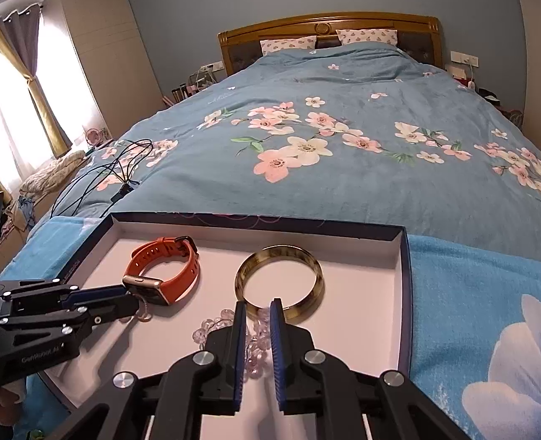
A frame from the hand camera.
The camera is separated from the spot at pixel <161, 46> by 2087 mm.
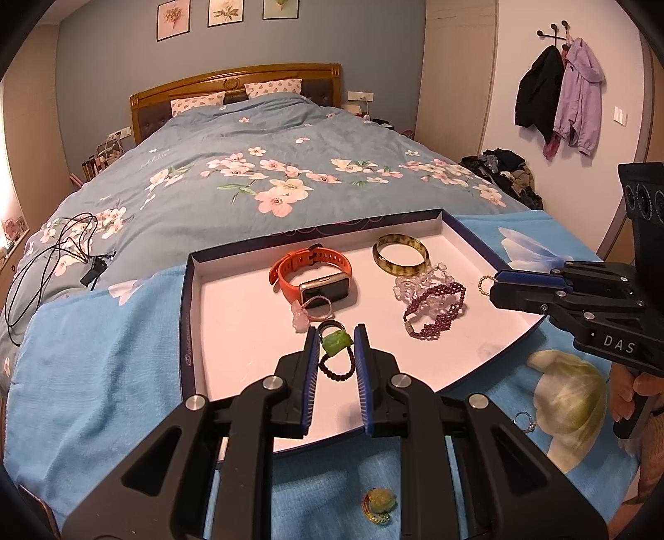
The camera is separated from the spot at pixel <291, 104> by 1490 mm.
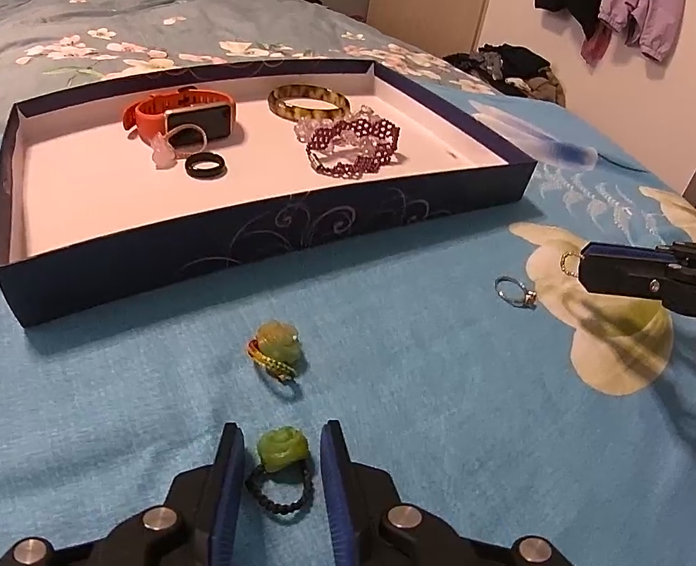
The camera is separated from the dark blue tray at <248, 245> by 174 mm.
